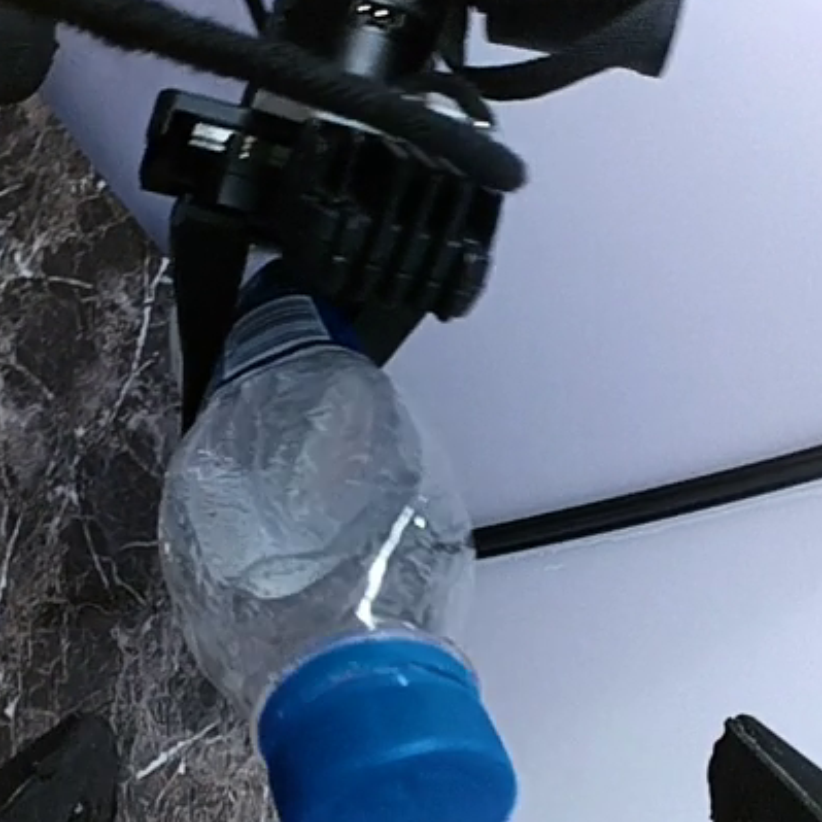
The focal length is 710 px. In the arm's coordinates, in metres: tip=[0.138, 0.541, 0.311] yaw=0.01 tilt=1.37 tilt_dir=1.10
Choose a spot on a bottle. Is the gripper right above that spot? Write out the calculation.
Bottle: at (318, 561)
Where the gripper would land: left of the picture
Gap right in the picture ~ -0.018 m, ignoring height (the point only appears right of the landing spot because of the viewpoint)
Gap up in the picture ~ 0.027 m
Picture right, in the arm's axes = (cos(yaw), sin(yaw)) = (cos(0.01), sin(0.01)) = (1.000, 0.010)
Picture up, in the arm's axes = (-sin(yaw), cos(yaw)) = (-0.010, 1.000)
Move = gap right * picture right + gap up * picture up = -0.018 * (1.000, 0.010) + 0.027 * (-0.010, 1.000) = (-0.018, 0.027) m
Goal = tip + move = (0.138, 0.541) + (-0.018, 0.027) = (0.120, 0.568) m
Distance to move = sqrt((-0.018)**2 + 0.027**2) = 0.032 m
Lined up (within 0.02 m)? 0.032 >= 0.02, so no
